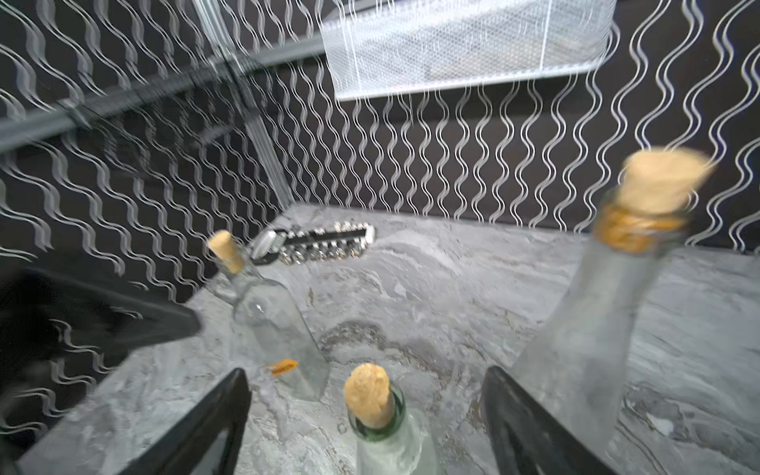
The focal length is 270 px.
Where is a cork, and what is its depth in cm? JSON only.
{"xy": [663, 173], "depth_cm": 10.0}
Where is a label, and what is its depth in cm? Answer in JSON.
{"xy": [286, 365], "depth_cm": 33.3}
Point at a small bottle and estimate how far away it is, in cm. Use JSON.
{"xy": [275, 340], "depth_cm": 30.9}
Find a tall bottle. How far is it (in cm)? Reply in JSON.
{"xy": [568, 368], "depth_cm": 17.0}
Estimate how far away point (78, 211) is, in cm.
49.0
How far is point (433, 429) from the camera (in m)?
0.341
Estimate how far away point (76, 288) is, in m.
0.140
